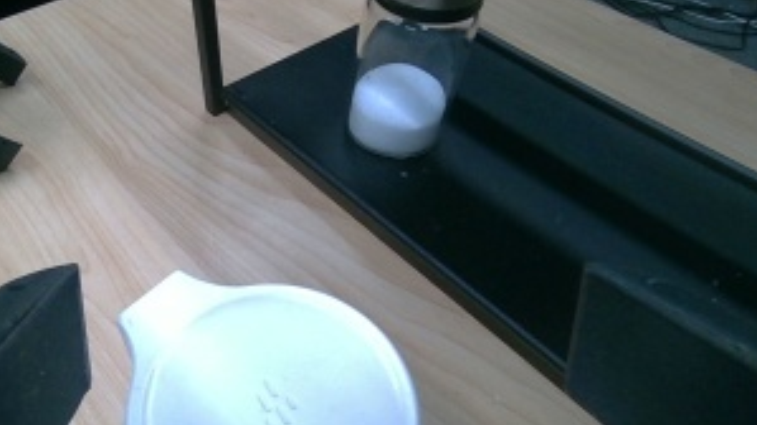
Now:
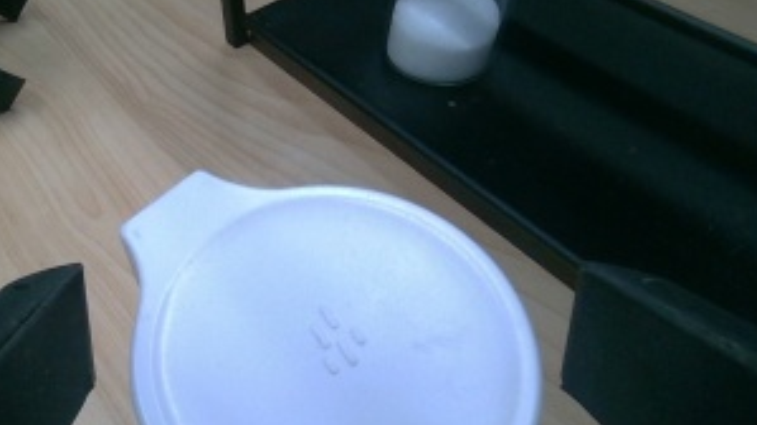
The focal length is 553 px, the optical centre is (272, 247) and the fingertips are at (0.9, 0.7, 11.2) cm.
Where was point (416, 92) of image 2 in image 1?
[373, 162]
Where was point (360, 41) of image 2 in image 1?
[325, 114]
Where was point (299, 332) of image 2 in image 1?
[249, 400]
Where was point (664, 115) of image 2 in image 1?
[587, 187]
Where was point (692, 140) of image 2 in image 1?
[610, 210]
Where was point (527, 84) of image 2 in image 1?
[470, 156]
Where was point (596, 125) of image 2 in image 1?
[528, 195]
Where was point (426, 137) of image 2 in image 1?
[380, 206]
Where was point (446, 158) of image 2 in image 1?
[398, 224]
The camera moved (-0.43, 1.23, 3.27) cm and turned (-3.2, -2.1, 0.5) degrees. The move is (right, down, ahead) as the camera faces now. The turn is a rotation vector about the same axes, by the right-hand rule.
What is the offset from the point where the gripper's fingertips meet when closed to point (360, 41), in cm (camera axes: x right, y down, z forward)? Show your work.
In image 1: (325, 114)
Lens distortion: small
Corrected for the turn = (325, 114) rotated by (3.2, 2.1, -0.5) degrees = (345, 80)
Shift in y = 80 - 41 = 39 px
Pixels from centre = 80 - 247 = -167 px
Depth = (focal length * move down - pixels from centre * move ahead) / shift = (553 * 1.23 - (-167) * 3.27) / 39 = (680.19 - (-546.09)) / 39 = 1226.28 / 39 = 31.4 cm
Right of the camera = (x - centre x) * depth / focal length = (360 - 272) * 31.4 / 553 = 5.0 cm
Down from the camera = (y - centre y) * depth / focal length = (41 - 247) * 31.4 / 553 = -11.7 cm
Offset = (right, down, depth) - fingertips = (5.0, -11.7, 31.4) - (0.9, 0.7, 11.2) = (4.1, -12.4, 20.2) cm
If I closed now, would that point be between the fingertips? no
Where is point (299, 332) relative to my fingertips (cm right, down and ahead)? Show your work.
In image 1: (249, 400)
Lens distortion: small
Corrected for the turn = (249, 400) rotated by (3.2, 2.1, -0.5) degrees = (271, 367)
Shift in y = 367 - 332 = 35 px
Pixels from centre = 367 - 247 = 120 px
Depth = (focal length * move down - pixels from centre * move ahead) / shift = (553 * 1.23 - 120 * 3.27) / 35 = (680.19 - 392.4) / 35 = 287.79 / 35 = 8.2 cm
Right of the camera = (x - centre x) * depth / focal length = (299 - 272) * 8.2 / 553 = 0.4 cm
Down from the camera = (y - centre y) * depth / focal length = (332 - 247) * 8.2 / 553 = 1.3 cm
Offset = (right, down, depth) - fingertips = (0.4, 1.3, 8.2) - (0.9, 0.7, 11.2) = (-0.5, 0.6, -3.0) cm
If I closed now, would that point be between the fingertips? maybe
